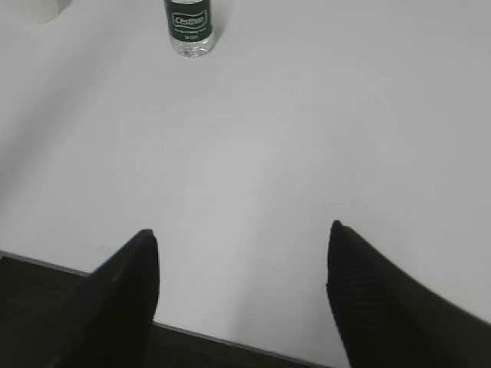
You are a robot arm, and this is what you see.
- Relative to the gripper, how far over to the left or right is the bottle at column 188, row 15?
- 5.5 cm left
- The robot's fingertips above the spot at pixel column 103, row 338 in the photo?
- yes
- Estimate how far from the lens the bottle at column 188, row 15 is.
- around 42.9 cm
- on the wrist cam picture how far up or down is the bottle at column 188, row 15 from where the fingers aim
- 5.5 cm up
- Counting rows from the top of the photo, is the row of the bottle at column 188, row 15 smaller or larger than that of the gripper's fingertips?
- smaller
